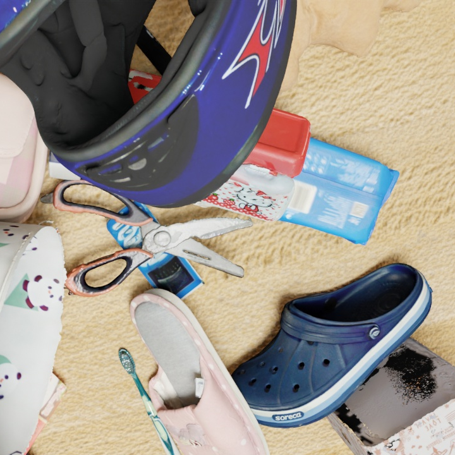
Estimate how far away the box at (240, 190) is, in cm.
58.0
